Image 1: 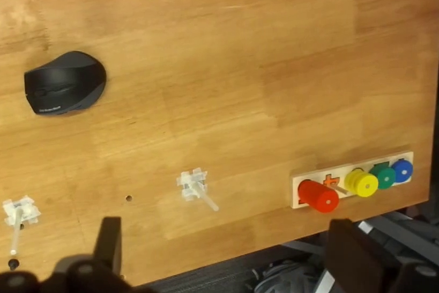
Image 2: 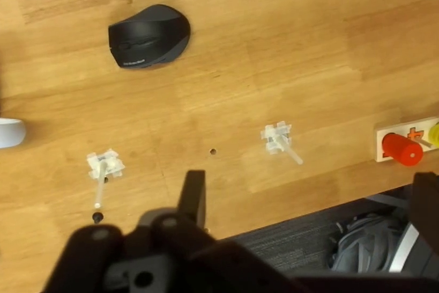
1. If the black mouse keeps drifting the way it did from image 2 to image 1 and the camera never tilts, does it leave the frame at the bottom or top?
Bottom
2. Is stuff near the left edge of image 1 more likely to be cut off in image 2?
No
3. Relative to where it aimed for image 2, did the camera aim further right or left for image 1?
Right
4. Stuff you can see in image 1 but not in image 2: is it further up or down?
Up
